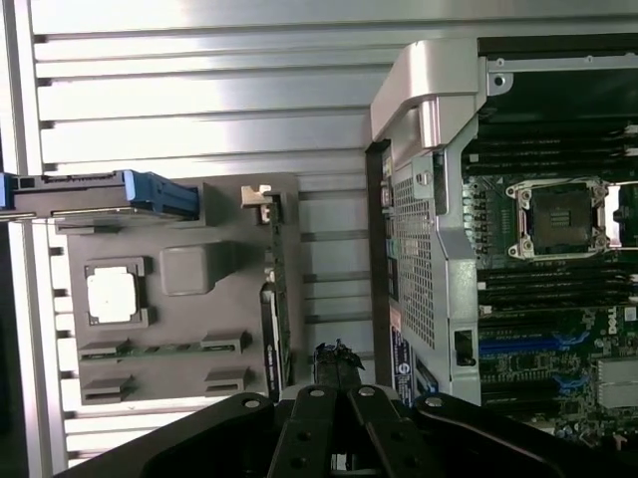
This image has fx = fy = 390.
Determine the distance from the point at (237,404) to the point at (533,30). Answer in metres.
I'd say 0.438 m.
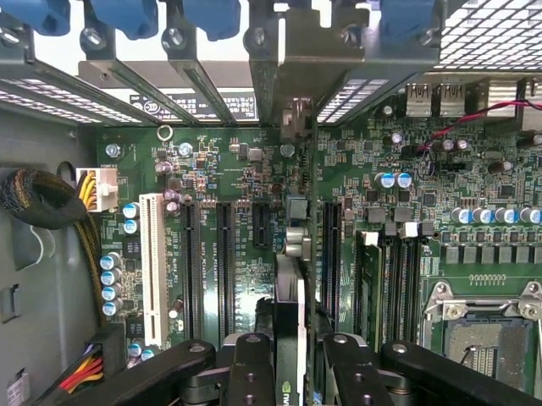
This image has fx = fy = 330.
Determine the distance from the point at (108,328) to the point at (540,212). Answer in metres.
I'd say 0.257 m.
